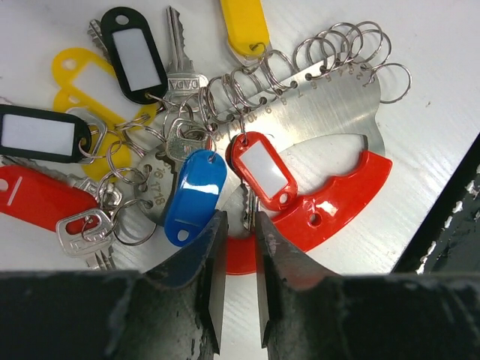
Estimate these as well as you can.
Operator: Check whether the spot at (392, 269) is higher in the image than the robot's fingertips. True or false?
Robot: false
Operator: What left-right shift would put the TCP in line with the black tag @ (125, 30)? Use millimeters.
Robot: left: 53
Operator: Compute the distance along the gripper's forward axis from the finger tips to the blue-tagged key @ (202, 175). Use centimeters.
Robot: 1
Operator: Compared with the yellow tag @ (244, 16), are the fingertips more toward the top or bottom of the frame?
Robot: bottom
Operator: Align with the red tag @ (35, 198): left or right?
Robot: left
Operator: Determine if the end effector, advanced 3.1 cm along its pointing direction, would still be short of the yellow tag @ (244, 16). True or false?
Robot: true
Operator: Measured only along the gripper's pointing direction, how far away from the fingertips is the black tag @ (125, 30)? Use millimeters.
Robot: 62
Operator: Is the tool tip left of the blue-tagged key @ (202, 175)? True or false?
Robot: false
